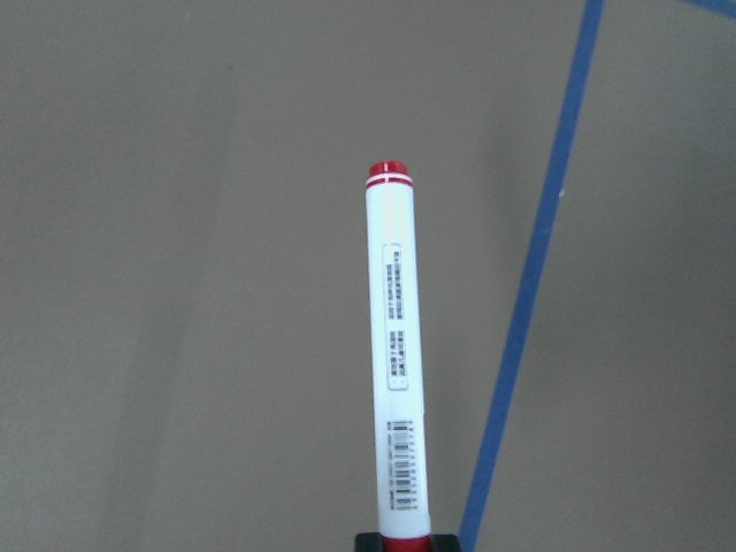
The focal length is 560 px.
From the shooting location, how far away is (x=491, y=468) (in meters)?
0.29

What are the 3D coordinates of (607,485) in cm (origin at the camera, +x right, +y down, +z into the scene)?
(10.3, 11.3, 30.1)

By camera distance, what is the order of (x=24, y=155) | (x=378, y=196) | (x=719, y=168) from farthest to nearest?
(x=719, y=168) → (x=24, y=155) → (x=378, y=196)

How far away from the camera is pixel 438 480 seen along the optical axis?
29.0 centimetres

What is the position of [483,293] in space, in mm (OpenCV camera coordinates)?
(36, 9, 294)

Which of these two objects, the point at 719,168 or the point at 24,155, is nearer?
the point at 24,155

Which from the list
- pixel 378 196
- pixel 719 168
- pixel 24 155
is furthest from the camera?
pixel 719 168

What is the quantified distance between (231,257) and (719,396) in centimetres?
27.2

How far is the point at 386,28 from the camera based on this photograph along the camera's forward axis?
29.0cm

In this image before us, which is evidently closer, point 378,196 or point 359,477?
point 378,196

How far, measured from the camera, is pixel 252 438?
27.9cm

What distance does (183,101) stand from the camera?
0.28m

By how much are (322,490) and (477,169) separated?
0.18 meters

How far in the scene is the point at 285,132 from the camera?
283 mm

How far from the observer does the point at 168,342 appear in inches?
10.82

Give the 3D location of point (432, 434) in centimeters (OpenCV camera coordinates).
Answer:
(0.9, 8.2, 29.0)

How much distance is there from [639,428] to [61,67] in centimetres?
34.9

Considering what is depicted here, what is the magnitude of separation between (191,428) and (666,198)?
10.84 inches

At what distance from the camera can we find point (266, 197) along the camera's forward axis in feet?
0.93

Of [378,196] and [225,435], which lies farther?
[225,435]

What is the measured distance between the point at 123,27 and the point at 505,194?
0.686ft

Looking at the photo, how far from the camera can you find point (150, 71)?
0.28 metres
